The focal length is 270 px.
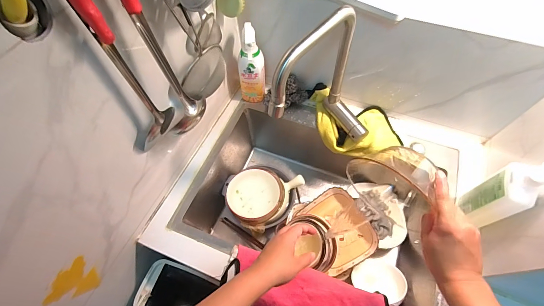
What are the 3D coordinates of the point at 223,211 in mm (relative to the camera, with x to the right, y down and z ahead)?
(-150, 181, 832)

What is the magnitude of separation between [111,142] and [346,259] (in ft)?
1.992

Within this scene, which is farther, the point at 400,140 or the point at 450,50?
the point at 400,140

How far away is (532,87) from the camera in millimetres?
543

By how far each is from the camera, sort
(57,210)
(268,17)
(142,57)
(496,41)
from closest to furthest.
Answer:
(57,210) → (142,57) → (496,41) → (268,17)

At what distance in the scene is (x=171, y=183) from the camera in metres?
0.652

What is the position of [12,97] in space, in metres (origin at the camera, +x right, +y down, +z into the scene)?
(-0.275, -0.059, 0.285)

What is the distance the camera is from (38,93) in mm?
308

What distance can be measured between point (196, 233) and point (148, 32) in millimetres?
421

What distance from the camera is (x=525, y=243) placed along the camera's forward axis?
0.443 metres

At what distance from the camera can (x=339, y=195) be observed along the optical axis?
74.6 centimetres

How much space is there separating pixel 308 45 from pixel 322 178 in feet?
1.803

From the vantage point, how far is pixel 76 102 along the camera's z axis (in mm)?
357

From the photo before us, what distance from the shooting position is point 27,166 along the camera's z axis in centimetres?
32.2

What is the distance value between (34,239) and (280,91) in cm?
41.3

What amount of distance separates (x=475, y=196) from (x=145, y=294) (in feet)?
2.491

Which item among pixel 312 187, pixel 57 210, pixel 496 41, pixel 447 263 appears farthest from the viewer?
pixel 312 187

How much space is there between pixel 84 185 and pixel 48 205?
0.053m

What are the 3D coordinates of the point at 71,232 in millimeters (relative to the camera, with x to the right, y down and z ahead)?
(-313, 124, 421)

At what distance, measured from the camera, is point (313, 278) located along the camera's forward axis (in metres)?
0.566

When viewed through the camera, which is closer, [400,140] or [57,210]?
[57,210]

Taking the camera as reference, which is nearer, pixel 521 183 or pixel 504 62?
pixel 521 183

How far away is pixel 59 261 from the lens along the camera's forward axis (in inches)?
16.41
